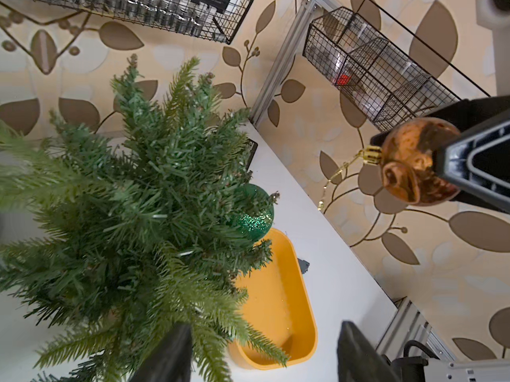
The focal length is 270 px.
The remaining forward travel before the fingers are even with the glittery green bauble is 5.4 inches.
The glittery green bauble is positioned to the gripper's left.
